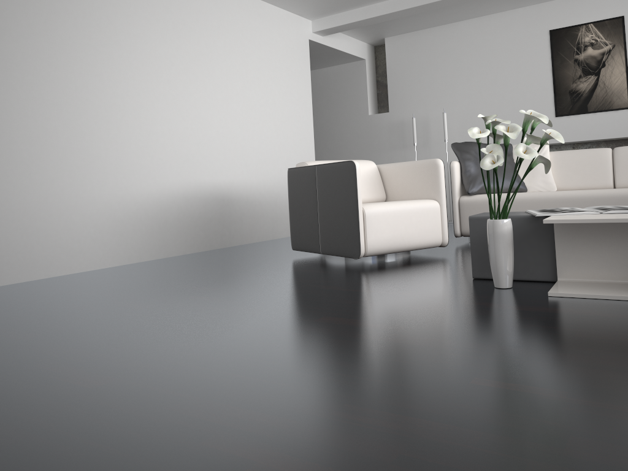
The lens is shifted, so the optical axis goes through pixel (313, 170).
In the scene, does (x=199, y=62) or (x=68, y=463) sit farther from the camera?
(x=199, y=62)

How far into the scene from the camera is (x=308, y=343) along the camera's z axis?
1.73 m

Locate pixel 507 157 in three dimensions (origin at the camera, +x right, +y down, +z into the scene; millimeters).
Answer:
(1596, -111, 4455)

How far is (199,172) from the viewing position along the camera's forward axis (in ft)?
15.6

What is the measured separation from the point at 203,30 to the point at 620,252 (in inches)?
152

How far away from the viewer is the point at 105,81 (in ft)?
13.2

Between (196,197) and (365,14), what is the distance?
2.86m

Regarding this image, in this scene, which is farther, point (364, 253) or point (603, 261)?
point (364, 253)

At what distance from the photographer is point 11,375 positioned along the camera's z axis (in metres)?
1.56

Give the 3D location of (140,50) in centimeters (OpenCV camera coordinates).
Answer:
(-139, -96, 432)

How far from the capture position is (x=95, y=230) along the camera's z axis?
3.89 m

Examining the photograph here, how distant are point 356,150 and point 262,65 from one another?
243cm

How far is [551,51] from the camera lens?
20.3 ft

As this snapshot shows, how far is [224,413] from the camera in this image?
1209mm

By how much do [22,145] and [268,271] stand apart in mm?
1802

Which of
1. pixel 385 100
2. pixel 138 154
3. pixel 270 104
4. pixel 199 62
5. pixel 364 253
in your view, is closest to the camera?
pixel 364 253

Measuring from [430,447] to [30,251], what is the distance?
3.22 metres

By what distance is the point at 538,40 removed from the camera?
6.26 metres

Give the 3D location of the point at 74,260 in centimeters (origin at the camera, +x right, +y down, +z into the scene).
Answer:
(-166, 62, 374)

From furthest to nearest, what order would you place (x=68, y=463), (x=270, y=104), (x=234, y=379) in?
(x=270, y=104) > (x=234, y=379) > (x=68, y=463)

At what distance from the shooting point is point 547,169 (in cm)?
238

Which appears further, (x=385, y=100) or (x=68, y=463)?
(x=385, y=100)

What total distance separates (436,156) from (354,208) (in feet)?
12.7
